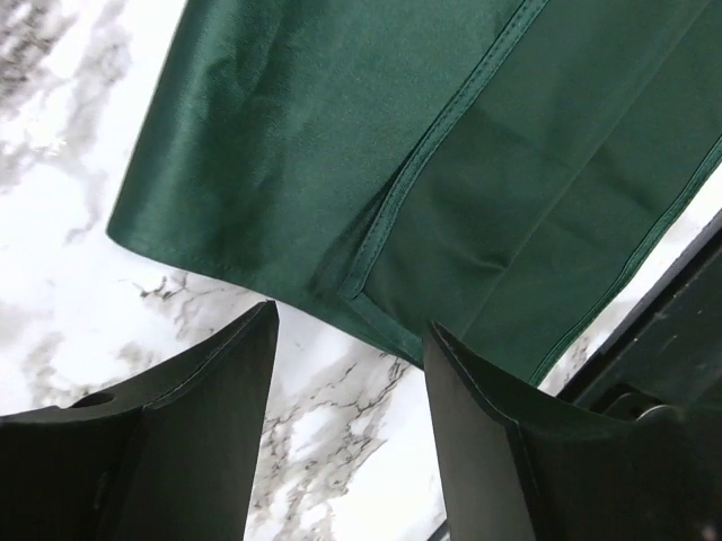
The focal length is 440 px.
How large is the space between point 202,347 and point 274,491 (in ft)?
0.591

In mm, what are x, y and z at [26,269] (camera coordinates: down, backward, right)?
(-3, -195, -151)

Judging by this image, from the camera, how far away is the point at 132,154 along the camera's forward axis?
0.175m

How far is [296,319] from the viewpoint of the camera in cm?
21.7

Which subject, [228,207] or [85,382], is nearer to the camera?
[228,207]

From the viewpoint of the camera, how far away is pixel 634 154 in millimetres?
200

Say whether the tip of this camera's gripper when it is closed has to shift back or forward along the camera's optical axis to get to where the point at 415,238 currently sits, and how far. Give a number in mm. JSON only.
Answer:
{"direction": "forward", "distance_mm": 57}

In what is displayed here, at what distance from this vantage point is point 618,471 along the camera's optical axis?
4.0cm

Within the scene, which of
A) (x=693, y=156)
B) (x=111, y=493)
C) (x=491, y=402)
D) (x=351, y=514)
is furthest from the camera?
(x=351, y=514)

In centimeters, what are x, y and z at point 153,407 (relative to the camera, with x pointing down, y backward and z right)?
(2.3, -7.6, -3.7)

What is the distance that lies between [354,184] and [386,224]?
0.024m

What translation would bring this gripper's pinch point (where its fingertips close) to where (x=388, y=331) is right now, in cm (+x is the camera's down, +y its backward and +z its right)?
(0.9, -6.9, 1.9)

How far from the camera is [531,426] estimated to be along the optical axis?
0.205ft

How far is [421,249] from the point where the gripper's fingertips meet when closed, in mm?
75

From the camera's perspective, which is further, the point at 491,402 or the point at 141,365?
the point at 141,365

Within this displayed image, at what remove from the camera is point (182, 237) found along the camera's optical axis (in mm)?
188

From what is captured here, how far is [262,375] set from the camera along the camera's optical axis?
13.4cm

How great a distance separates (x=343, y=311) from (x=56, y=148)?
14.0 cm

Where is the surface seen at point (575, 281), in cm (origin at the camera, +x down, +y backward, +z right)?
(0.3, -22.3, 10.7)

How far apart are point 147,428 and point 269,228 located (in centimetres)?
13.8

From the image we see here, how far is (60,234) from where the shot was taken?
7.49 inches

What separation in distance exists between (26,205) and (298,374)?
0.143 m

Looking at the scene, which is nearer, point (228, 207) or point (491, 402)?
point (491, 402)

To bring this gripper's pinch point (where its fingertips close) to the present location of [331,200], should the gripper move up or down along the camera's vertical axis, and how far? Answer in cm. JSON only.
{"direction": "up", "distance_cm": 5.2}

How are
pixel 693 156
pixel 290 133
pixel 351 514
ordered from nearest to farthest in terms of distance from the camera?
pixel 290 133, pixel 693 156, pixel 351 514

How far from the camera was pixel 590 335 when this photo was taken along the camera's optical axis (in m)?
0.237

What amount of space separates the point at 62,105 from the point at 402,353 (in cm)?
18.3
